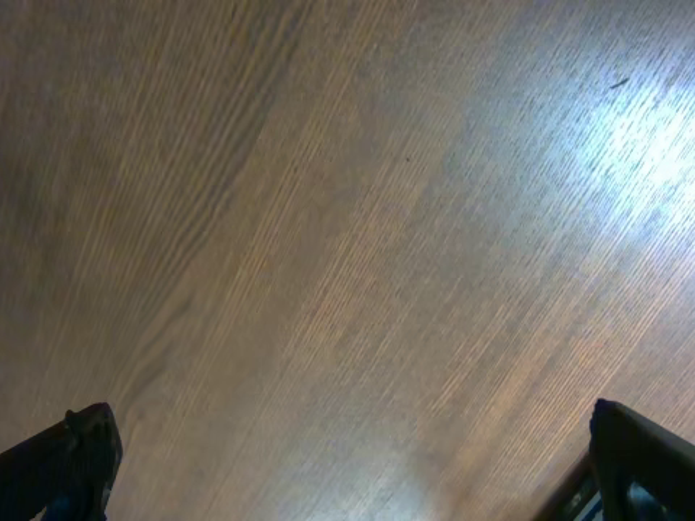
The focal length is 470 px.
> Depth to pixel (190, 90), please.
0.255 m
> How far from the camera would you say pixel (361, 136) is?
0.267 m
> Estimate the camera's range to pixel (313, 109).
0.261 m
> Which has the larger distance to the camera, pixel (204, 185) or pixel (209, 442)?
pixel (209, 442)
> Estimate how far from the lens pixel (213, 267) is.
0.291 m
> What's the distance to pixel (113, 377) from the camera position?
0.315 m
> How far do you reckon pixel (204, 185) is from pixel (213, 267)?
0.051 m
